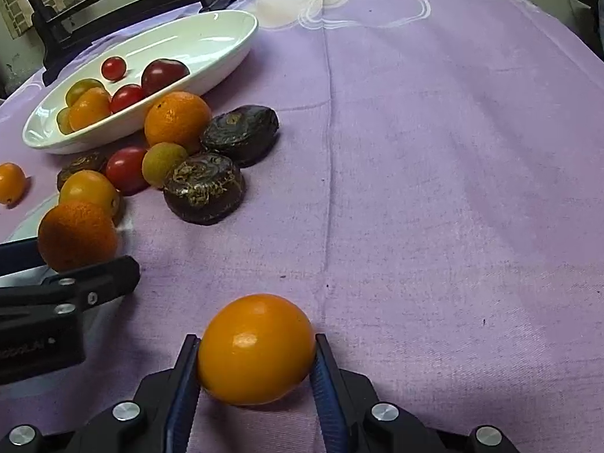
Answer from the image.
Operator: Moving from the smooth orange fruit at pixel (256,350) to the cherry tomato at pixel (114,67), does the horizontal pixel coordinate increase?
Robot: no
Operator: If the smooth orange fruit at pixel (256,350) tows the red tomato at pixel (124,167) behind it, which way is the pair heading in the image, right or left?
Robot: right
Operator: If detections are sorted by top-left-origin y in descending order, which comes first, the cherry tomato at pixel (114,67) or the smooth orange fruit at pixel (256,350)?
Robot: the smooth orange fruit
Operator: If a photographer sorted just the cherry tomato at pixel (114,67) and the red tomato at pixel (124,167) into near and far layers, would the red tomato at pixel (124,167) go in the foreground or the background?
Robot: the foreground
